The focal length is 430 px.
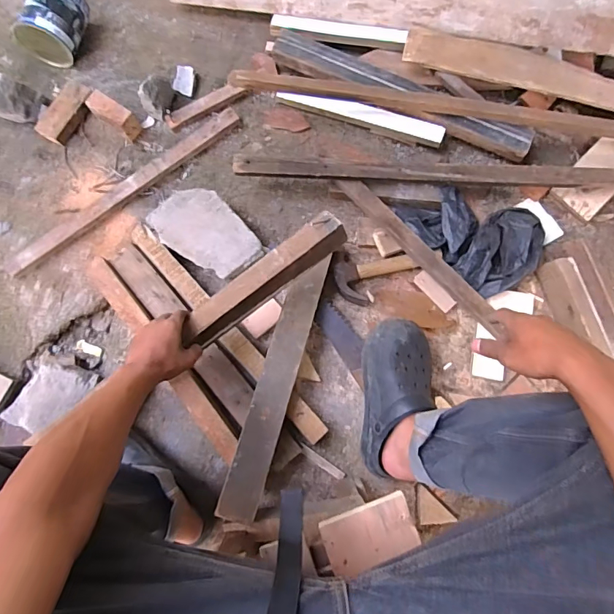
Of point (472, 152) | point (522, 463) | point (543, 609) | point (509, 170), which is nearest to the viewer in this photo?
point (543, 609)

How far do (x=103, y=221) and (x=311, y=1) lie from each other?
64.8cm

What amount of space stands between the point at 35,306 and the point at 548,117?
1.09 meters

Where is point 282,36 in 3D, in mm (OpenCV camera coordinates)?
(-50, -558, 889)

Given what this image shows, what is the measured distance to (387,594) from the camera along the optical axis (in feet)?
1.24

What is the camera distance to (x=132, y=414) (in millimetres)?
483

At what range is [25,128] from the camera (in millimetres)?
937

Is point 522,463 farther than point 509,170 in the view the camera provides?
No

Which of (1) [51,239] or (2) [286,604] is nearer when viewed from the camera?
(2) [286,604]

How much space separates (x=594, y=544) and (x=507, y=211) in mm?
624

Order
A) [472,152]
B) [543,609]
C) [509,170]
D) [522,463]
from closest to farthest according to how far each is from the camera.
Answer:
[543,609], [522,463], [509,170], [472,152]

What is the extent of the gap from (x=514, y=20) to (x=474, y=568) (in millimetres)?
994

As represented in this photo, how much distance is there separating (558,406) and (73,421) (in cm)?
52.5

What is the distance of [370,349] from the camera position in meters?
0.73

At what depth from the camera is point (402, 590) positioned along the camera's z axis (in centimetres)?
37.9

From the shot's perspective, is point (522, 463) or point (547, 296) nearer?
point (522, 463)

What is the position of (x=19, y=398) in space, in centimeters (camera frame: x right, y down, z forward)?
(-50.2, 15.9, 75.3)

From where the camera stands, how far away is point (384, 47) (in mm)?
932

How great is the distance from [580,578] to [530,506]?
60 mm

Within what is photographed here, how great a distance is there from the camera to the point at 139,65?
0.98 meters

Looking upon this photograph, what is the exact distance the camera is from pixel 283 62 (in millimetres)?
945

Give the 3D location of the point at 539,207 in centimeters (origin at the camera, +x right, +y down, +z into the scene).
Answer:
(47.3, -20.2, 87.3)

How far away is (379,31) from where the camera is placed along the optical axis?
3.068ft
